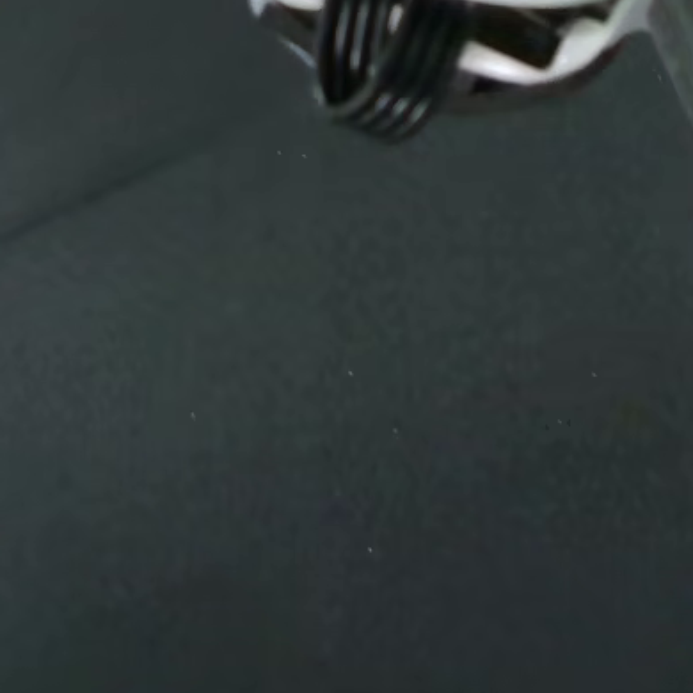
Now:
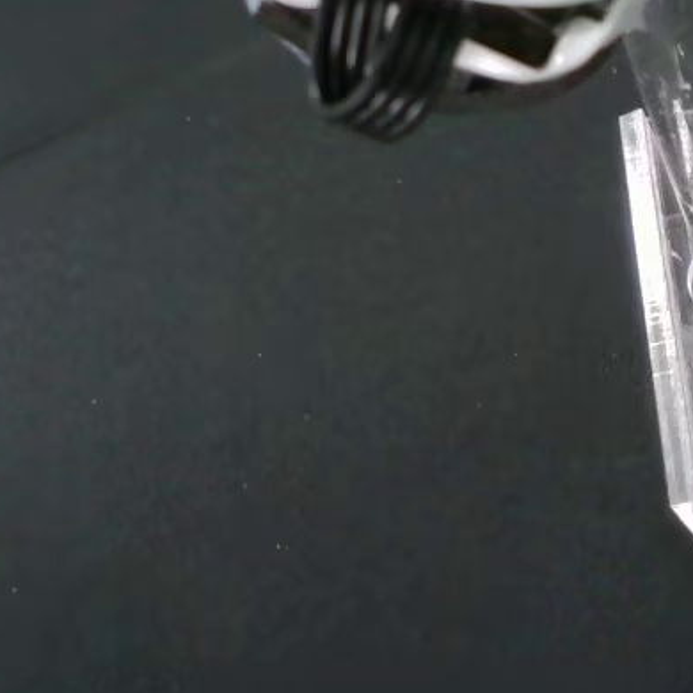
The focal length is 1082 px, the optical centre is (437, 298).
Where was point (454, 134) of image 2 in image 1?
[533, 169]
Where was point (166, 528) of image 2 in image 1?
[264, 532]
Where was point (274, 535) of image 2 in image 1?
[367, 540]
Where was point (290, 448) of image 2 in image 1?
[381, 460]
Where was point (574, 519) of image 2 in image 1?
[652, 528]
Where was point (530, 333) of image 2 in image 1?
[608, 355]
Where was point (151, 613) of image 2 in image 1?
[252, 611]
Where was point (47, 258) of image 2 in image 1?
[148, 282]
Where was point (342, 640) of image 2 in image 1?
[432, 637]
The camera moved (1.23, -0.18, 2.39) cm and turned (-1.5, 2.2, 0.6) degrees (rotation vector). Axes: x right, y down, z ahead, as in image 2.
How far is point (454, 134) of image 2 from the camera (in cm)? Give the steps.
Match in image 1: (533, 169)
Lens distortion: small
Without the rotation = (533, 169) rotated by (1.5, -2.2, -0.6) degrees = (490, 140)
Disparity in x = 490 - 454 = 36 px
Pixels from centre = 490 - 437 = 53 px
Depth = (focal length * move right - pixels from centre * move ahead) / disparity = (1082 * 1.23 - 53 * 2.39) / 36 = (1330.86 - 126.67) / 36 = 1204.19 / 36 = 33.4 cm
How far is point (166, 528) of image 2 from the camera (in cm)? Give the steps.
Match in image 1: (264, 532)
Lens distortion: small
Without the rotation = (264, 532) rotated by (1.5, -2.2, -0.6) degrees = (224, 506)
Disparity in x = 224 - 166 = 58 px
Pixels from centre = 224 - 437 = -213 px
Depth = (focal length * move right - pixels from centre * move ahead) / disparity = (1082 * 1.23 - (-213) * 2.39) / 58 = (1330.86 - (-509.07)) / 58 = 1839.93 / 58 = 31.7 cm
